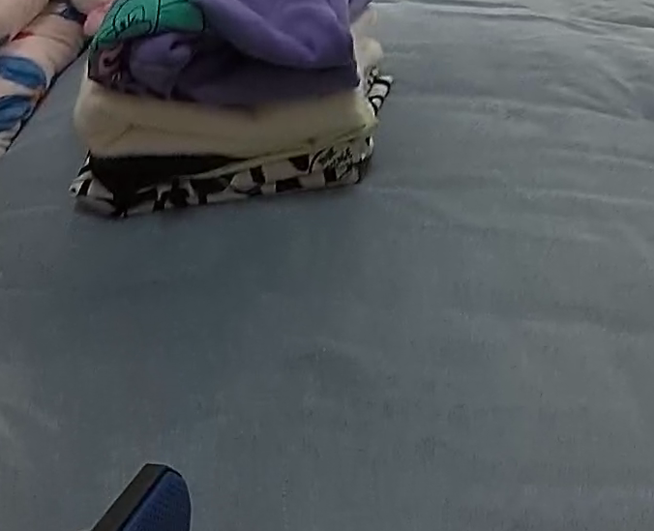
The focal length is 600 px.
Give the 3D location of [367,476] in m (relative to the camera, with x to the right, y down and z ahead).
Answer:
(0.024, 0.138, 0.372)

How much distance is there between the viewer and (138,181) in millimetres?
593

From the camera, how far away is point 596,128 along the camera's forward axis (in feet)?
2.177

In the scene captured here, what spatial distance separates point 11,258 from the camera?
1.972 feet

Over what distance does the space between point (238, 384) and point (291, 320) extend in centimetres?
7.5

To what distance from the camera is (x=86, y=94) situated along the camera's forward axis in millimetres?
535

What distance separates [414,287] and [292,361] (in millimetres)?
123

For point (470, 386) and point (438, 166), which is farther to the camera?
point (438, 166)

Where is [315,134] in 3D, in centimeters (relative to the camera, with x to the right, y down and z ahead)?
(-1.3, -12.4, 56.0)

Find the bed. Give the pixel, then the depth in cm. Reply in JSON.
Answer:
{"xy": [436, 325], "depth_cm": 46.7}

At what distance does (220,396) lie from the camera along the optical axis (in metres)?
0.433

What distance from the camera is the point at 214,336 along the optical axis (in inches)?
19.03

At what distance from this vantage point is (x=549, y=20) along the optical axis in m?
0.907

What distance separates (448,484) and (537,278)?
8.41 inches

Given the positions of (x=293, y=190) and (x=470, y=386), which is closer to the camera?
(x=470, y=386)

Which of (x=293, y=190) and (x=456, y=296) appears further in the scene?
(x=293, y=190)

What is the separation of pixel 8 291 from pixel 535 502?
1.740 ft

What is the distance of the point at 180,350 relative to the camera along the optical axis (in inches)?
18.88
